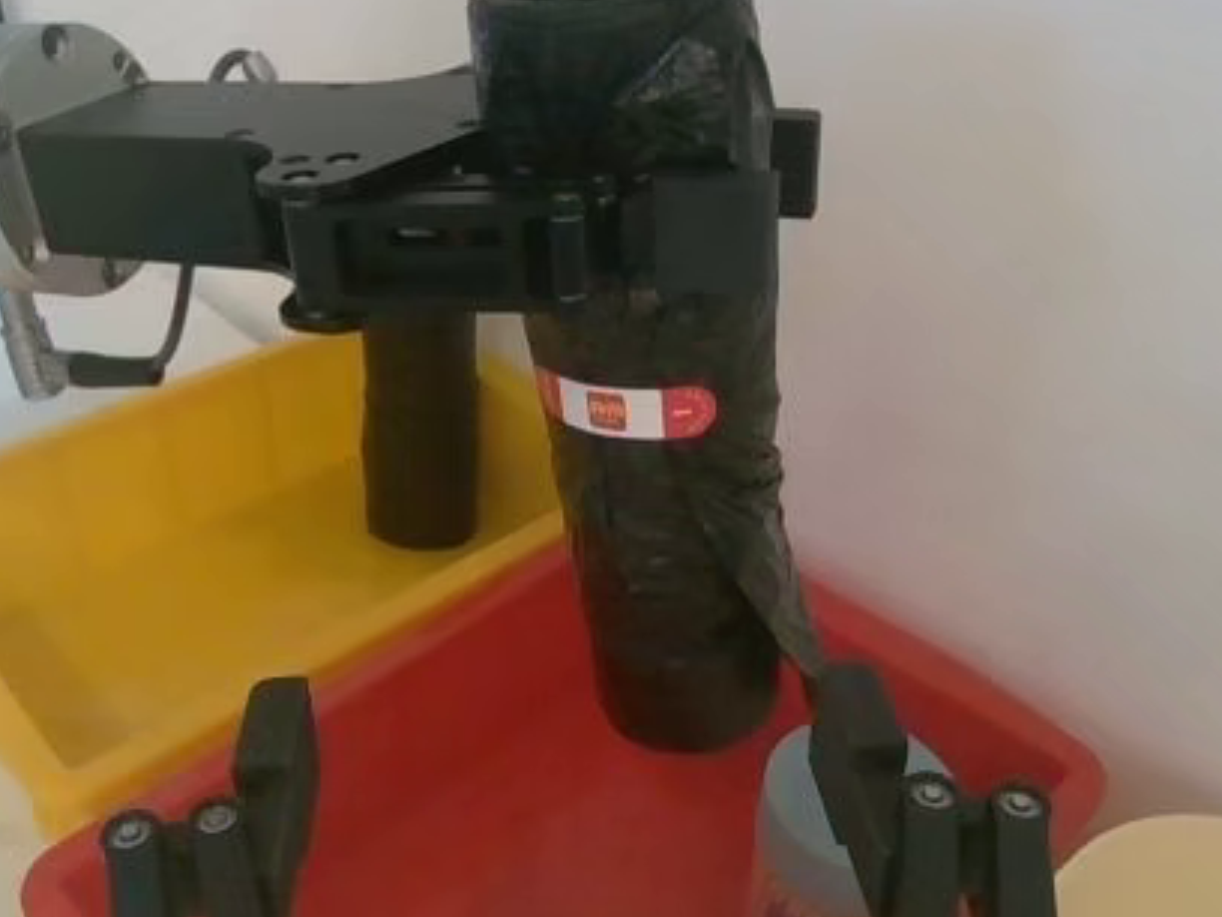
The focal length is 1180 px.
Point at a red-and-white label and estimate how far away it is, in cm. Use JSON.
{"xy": [627, 412], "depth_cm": 20.9}
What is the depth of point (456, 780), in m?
0.400
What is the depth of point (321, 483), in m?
0.539
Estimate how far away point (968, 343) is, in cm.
33.2
